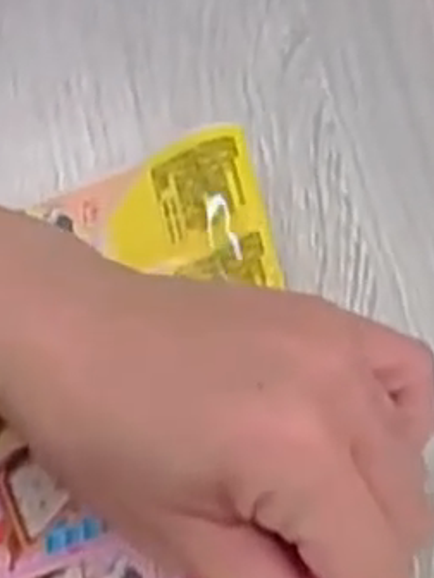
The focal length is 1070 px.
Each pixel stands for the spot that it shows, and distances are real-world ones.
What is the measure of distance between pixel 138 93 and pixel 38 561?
17.8 centimetres

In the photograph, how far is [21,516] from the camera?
343 mm

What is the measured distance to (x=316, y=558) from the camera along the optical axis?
0.250m

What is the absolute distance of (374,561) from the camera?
24.7 centimetres

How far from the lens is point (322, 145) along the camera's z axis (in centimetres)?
39.4

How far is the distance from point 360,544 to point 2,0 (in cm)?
27.9

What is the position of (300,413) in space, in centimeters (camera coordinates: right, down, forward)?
(1.9, 2.8, 24.6)

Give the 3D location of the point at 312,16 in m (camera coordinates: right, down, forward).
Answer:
(0.038, -0.109, 0.418)

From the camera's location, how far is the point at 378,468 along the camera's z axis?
0.260 meters

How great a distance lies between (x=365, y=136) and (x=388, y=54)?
3.7 centimetres

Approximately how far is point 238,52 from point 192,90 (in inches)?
0.92

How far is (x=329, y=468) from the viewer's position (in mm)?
243

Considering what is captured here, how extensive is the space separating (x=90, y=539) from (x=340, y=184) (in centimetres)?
14.9

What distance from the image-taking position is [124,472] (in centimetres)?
26.2

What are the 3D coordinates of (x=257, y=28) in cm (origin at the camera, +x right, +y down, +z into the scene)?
(1.6, -10.3, 41.5)

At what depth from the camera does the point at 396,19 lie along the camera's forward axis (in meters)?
0.409

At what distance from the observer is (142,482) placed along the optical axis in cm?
26.1
